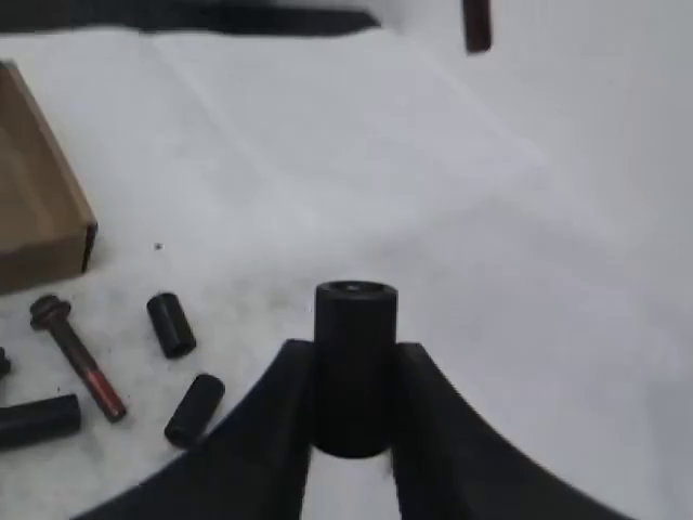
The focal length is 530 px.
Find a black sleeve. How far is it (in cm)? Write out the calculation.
Position in the image: (356, 326)
Edge pixels: (351, 457), (357, 281)
Span in the image = √((357 - 351)² + (457 - 281)²) = 176 px
True span ≈ 3.5 cm
Depth = focal length × true span / span in the image = 530 × 3.5 / 176 = 10.5 cm
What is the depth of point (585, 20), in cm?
58.5
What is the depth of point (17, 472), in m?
0.235
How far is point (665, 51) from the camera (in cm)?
54.4
